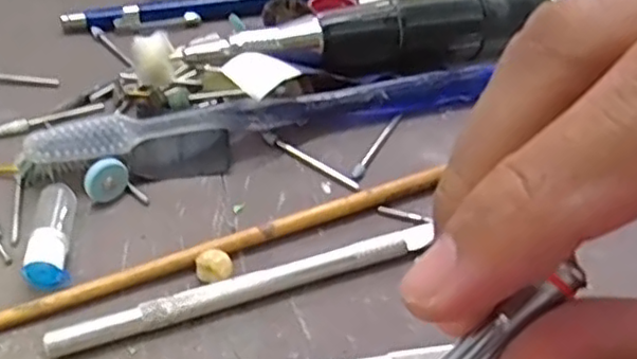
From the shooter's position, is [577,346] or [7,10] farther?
[7,10]

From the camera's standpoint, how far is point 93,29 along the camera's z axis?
0.940 ft

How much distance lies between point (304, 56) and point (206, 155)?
0.188 ft

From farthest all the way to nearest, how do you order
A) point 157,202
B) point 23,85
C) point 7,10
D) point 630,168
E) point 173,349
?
1. point 7,10
2. point 23,85
3. point 157,202
4. point 173,349
5. point 630,168

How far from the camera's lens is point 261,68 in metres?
0.244

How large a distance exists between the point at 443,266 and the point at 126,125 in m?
0.155

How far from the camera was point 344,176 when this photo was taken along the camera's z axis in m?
0.246

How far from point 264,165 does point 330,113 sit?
1.33 inches

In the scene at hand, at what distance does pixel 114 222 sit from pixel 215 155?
44 millimetres

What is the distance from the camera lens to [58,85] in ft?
0.861

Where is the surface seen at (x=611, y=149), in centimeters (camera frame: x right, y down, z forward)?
(3.5, -0.3, 9.0)

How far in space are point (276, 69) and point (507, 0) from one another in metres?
0.109

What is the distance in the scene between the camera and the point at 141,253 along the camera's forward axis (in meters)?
0.215

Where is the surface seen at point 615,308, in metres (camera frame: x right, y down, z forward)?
(0.047, 0.021, 0.116)

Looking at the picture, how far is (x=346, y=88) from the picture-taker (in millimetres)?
267

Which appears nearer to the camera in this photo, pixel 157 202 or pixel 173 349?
pixel 173 349

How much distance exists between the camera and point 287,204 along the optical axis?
23.8cm

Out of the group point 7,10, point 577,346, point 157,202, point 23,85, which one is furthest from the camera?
point 7,10

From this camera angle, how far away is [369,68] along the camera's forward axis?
280 millimetres

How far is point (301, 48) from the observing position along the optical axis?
26.8 cm

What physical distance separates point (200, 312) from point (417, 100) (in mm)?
126

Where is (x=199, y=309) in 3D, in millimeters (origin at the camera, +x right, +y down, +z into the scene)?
(-35, 38, 197)
